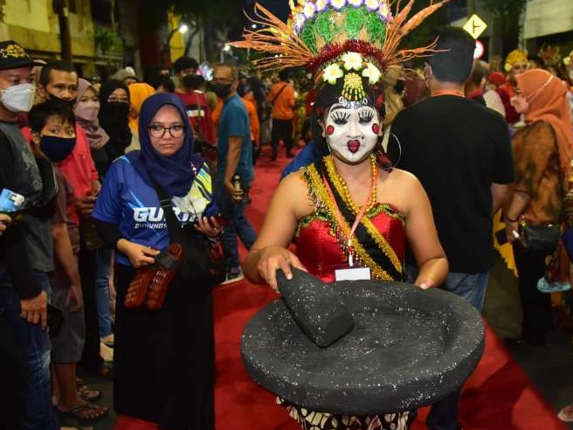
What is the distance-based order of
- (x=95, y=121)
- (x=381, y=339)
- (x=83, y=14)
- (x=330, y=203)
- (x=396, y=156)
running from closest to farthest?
(x=381, y=339) < (x=330, y=203) < (x=396, y=156) < (x=95, y=121) < (x=83, y=14)

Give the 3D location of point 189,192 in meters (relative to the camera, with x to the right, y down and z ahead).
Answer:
(-0.48, -0.11, 3.05)

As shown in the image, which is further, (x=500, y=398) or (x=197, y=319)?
(x=500, y=398)

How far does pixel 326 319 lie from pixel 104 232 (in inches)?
64.3

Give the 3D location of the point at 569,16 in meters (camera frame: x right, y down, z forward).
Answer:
(10.24, -7.20, 21.58)

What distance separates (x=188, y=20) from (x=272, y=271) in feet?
122

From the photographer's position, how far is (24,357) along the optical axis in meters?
2.84

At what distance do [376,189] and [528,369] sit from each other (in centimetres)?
246

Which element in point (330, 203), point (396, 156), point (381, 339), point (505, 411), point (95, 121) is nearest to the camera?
point (381, 339)

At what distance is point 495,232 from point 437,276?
11.1 ft

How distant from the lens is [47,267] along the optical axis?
3141 mm

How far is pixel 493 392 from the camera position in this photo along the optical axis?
3.78m

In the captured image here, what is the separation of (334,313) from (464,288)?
5.26 feet

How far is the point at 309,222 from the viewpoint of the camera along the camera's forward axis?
92.9 inches

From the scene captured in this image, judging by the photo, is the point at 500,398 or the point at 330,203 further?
the point at 500,398

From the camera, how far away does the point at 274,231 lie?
7.73 feet

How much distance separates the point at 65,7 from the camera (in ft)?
50.6

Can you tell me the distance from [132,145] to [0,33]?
1305cm

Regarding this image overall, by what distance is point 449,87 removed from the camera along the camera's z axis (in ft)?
10.2

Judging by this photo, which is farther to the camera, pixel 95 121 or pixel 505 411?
pixel 95 121

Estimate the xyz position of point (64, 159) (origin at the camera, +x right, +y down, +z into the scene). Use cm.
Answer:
(-136, -34, 383)

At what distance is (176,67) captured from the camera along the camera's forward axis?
7055mm

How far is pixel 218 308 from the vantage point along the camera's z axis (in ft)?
18.1
